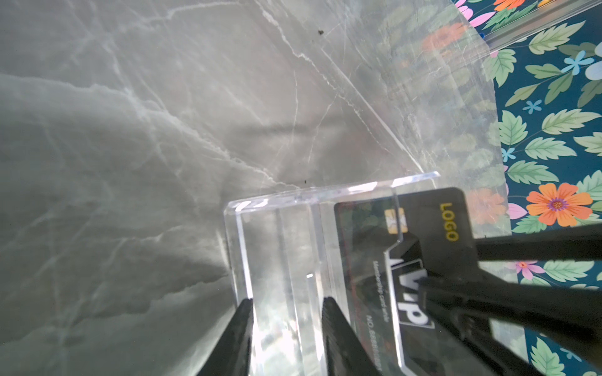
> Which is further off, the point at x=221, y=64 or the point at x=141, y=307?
The point at x=221, y=64
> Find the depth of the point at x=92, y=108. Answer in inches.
3.3 inches
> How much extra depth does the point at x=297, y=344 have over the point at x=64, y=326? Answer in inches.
1.9 inches
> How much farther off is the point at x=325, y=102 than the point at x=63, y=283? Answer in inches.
3.3 inches
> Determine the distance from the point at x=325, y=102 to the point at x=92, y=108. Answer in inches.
5.3 inches
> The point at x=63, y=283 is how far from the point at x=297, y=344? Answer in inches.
4.5 inches
